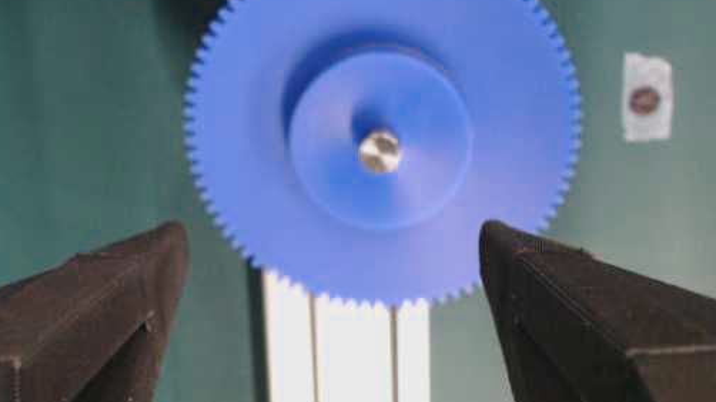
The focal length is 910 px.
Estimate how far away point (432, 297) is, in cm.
30.4
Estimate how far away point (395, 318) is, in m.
0.345
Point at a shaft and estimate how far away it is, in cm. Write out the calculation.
Position in the image: (378, 150)
Opposite edges: (379, 130), (379, 173)
Size in the image = 173 - 130 = 43 px
Physical size ≈ 1.3 cm
Distance from the camera = focal length × physical size / size in the image = 910 × 1.3 / 43 = 27.5 cm
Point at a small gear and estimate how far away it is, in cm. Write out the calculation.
Position in the image: (489, 150)
Opposite edges: (187, 102), (579, 130)
Size in the image = √((579 - 187)² + (130 - 102)²) = 393 px
Physical size ≈ 12.3 cm
Distance from the camera = focal length × physical size / size in the image = 910 × 12.3 / 393 = 28.5 cm
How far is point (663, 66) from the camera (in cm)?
33.5
